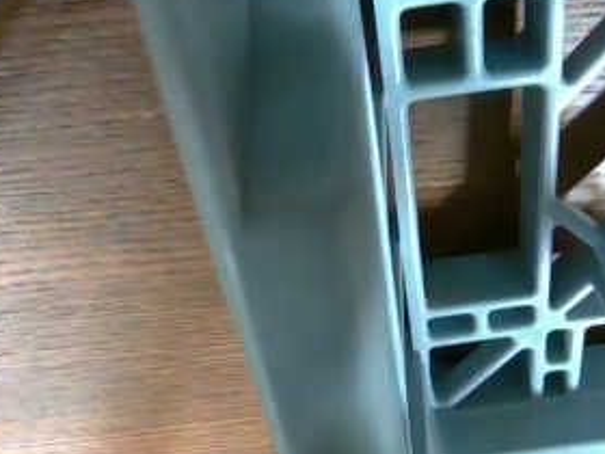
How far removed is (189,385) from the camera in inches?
7.78

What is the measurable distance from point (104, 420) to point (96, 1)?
0.12 meters

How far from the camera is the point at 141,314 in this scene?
0.18 m

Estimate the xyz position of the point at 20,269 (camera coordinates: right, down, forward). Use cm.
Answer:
(-6.7, 1.0, 17.5)

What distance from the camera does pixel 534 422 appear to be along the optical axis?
16.1cm

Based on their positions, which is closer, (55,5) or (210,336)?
(55,5)

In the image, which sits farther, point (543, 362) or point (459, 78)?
point (543, 362)

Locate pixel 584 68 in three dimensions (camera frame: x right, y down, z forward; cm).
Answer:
(5.2, -2.9, 12.6)

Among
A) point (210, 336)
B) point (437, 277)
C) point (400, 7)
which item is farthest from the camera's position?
point (210, 336)

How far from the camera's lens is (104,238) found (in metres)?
0.17

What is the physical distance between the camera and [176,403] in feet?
0.66

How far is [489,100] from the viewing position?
0.14m

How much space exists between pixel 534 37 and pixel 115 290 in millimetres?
114

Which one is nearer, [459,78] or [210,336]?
[459,78]

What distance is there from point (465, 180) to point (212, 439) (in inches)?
4.45

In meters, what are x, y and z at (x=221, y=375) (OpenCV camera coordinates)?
(-0.022, 0.041, 0.195)

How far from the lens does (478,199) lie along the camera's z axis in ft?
0.52

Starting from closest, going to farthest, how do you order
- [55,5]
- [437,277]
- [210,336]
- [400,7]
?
[400,7]
[55,5]
[437,277]
[210,336]

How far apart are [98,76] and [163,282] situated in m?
0.05

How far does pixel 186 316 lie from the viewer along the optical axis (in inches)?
7.18

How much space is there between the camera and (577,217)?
0.14 m

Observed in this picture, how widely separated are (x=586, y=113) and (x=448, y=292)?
1.90 inches

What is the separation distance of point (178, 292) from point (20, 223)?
1.53 inches
